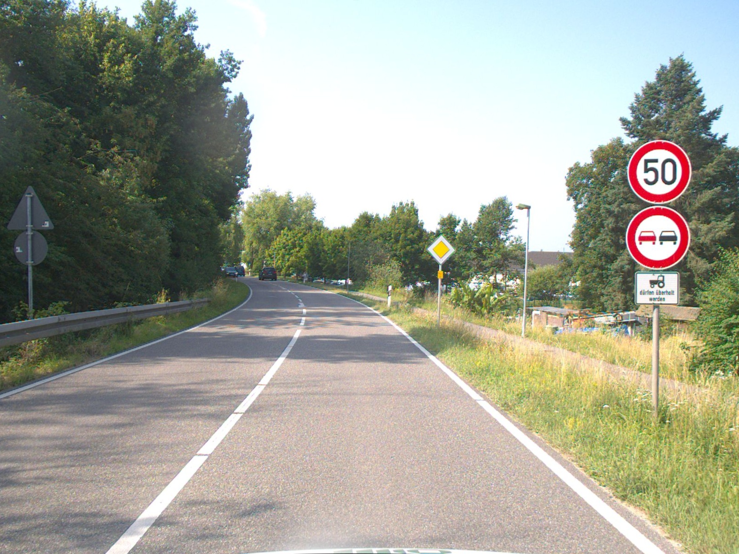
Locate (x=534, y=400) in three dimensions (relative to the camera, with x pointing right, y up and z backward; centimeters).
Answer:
(197, -140, -896)

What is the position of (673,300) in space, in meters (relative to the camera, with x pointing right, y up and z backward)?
(2.97, -0.22, -7.38)

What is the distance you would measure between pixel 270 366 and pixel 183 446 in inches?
246

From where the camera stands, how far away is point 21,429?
7.51 m

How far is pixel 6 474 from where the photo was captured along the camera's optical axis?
584cm

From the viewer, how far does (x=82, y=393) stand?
32.3 feet

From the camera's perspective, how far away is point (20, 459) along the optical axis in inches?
249

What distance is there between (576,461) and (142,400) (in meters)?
5.46

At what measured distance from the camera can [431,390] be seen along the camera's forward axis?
10.7 m

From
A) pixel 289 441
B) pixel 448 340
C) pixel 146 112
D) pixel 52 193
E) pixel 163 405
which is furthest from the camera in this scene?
pixel 146 112

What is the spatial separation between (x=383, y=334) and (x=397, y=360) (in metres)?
6.80

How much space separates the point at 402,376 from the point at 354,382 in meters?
1.23

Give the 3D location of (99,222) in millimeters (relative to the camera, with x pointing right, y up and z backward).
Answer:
(-10254, 1985, -28159)

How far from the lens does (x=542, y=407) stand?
866 cm

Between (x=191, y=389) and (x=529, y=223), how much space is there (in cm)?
1966

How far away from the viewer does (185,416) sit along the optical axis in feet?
27.4

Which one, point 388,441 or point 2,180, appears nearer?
point 388,441

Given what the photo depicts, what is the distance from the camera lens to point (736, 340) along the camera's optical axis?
14.7 meters

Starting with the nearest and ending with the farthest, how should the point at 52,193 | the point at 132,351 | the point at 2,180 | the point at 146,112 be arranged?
the point at 132,351
the point at 2,180
the point at 52,193
the point at 146,112

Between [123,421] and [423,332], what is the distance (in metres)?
12.7

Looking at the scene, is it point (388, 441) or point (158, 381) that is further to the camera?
point (158, 381)

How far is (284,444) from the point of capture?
705 centimetres

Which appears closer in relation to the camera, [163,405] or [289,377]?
[163,405]
